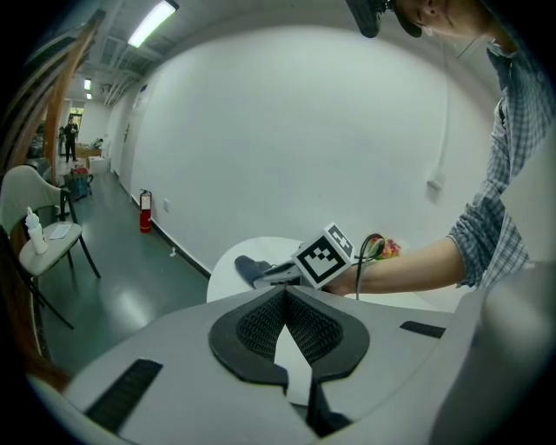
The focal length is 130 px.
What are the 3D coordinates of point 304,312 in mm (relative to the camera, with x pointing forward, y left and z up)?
(80, -17, -63)

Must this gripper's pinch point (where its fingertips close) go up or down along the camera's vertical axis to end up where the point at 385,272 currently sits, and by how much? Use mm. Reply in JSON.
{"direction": "down", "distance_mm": 27}

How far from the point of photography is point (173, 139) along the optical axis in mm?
842

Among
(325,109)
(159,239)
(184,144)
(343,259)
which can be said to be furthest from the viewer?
(159,239)

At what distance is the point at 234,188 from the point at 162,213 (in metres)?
0.988

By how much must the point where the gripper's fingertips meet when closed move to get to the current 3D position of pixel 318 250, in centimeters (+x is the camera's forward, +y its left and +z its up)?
(7.0, -4.5, 1.3)

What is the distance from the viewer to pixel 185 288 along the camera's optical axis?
84.7 centimetres

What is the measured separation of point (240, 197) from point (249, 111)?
0.518m

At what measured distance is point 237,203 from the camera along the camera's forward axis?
0.758 meters

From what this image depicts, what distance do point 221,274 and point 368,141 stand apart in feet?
2.530

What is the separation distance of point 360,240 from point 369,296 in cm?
28.6

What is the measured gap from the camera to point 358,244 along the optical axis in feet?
1.969

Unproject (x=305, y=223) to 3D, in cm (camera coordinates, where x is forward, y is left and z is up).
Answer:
(66.2, -12.6, -0.8)

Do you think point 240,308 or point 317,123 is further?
point 317,123

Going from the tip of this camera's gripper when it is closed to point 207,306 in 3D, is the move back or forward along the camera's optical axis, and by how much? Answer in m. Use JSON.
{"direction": "back", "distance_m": 0.040}

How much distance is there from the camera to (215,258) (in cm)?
92.3

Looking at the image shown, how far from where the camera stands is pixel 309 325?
74 millimetres

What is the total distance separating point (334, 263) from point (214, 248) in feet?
3.065

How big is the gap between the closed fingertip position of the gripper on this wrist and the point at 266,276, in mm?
158

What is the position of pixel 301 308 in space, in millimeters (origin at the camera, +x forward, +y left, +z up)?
(83, -15, -62)

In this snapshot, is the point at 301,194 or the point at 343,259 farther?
the point at 301,194

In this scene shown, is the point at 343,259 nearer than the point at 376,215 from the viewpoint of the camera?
Yes

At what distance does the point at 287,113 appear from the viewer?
568 mm

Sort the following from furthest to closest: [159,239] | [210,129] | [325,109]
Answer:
[159,239], [210,129], [325,109]

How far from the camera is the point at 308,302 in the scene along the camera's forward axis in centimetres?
8.1

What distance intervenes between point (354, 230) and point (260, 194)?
0.525 meters

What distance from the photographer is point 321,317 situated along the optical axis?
0.067m
